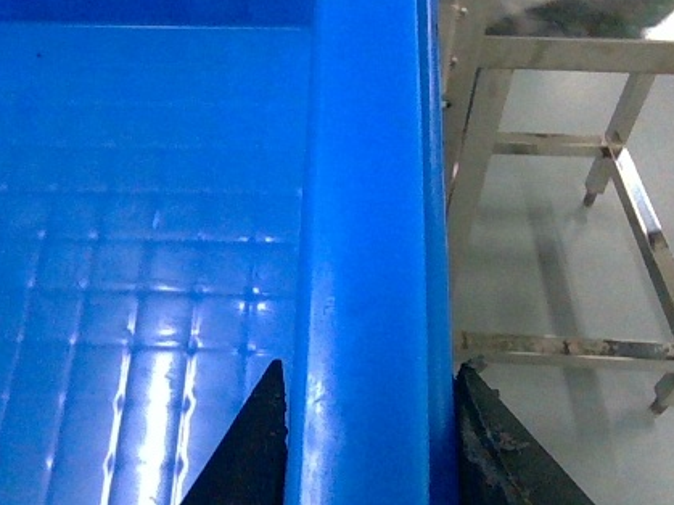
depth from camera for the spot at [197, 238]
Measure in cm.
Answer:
24.6
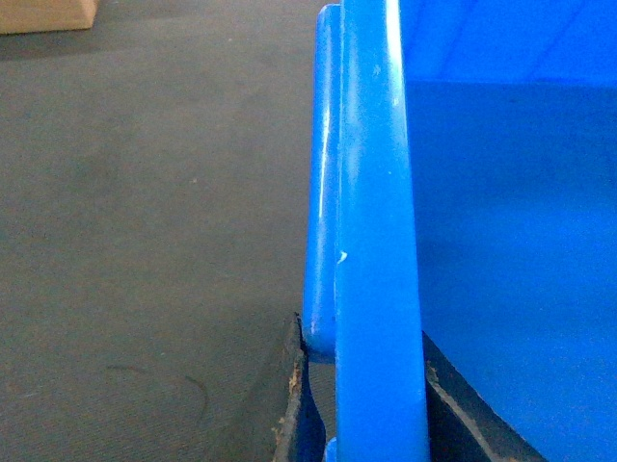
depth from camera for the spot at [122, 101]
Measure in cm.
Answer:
61.9
